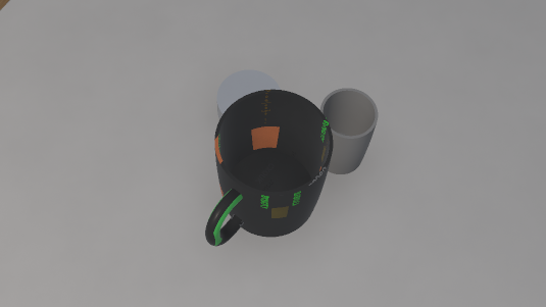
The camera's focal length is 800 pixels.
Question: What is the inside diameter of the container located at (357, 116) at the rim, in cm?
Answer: 3.7

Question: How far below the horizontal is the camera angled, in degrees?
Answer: 64

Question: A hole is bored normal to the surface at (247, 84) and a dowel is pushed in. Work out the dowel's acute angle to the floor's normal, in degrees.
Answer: 0

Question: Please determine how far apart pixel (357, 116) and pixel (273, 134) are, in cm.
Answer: 6.6

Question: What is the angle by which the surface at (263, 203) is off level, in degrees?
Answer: 89

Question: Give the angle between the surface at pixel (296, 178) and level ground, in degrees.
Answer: 0

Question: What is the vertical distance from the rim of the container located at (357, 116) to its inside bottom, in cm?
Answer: 6.4

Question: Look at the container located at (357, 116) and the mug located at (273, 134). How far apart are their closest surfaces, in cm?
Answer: 0.5

